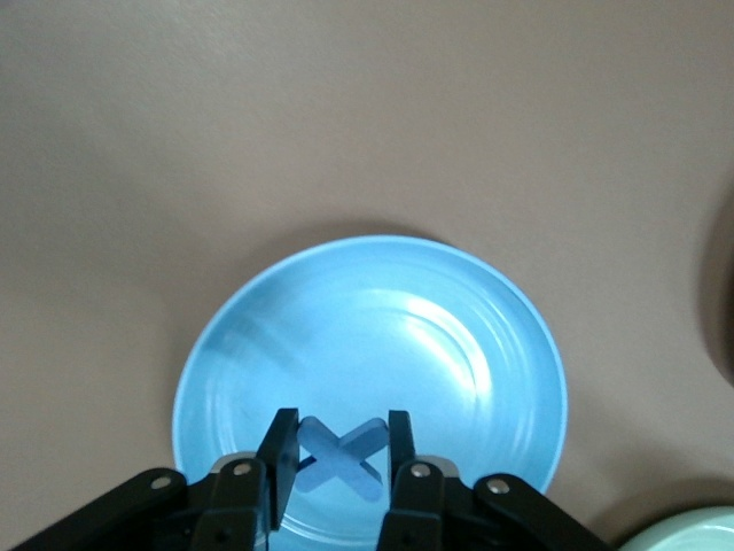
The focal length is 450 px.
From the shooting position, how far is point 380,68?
214 millimetres

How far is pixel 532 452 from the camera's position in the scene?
0.24m

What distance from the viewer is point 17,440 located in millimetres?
223

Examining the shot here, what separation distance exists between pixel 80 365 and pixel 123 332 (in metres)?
0.03

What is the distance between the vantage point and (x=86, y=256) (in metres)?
0.21

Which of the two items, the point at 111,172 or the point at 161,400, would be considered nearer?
the point at 111,172

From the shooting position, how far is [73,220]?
20.8cm

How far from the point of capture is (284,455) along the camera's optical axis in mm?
139

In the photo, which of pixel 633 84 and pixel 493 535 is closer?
pixel 493 535

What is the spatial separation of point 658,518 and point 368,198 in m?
0.28

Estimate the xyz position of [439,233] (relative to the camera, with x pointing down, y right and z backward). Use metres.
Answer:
(-0.024, 0.036, -0.232)

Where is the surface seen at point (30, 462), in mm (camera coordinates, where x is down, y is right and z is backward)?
(93, -174, -225)

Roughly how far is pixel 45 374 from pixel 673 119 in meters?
0.35

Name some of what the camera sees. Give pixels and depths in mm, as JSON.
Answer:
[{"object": "blue plate", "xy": [379, 311], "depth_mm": 228}]

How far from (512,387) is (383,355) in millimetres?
73

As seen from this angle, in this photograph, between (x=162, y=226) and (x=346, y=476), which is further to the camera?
(x=162, y=226)

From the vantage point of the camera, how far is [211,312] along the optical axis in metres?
0.22

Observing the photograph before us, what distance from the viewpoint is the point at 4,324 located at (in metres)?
0.21
